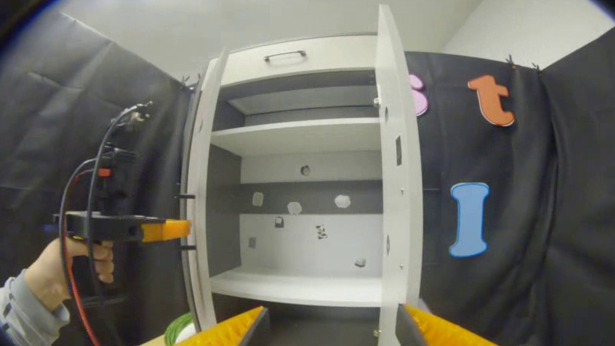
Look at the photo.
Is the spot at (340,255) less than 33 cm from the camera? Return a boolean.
false
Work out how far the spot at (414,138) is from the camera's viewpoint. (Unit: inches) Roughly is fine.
about 10 in
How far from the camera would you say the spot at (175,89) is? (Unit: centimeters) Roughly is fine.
about 106 cm
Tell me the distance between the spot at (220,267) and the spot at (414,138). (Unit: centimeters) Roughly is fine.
about 69 cm
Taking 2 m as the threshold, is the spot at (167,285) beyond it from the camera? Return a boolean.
false
